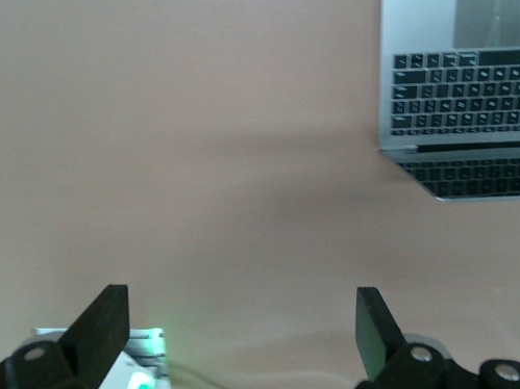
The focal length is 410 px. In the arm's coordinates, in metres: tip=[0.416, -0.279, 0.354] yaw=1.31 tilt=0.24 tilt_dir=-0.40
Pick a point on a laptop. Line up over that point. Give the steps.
Laptop: at (495, 83)
Going straight down, the gripper lands at: (269, 103)
Gap right in the image ≈ 0.273 m
Gap up in the image ≈ 0.020 m
Image right, in the arm's axes = (cos(yaw), sin(yaw)) = (cos(1.31), sin(1.31)) = (0.258, 0.966)
Image up, in the arm's axes = (-sin(yaw), cos(yaw)) = (-0.966, 0.258)
Move = gap right · image right + gap up · image up = 0.273 · (0.258, 0.966) + 0.020 · (-0.966, 0.258) = (0.051, 0.269) m
New position = tip + move = (0.416, -0.279) + (0.051, 0.269) = (0.467, -0.010) m
Distance to move = √(0.051² + 0.269²) = 0.274 m
Lined up to begin with (within 0.02 m)? 0.274 ≥ 0.02, so no
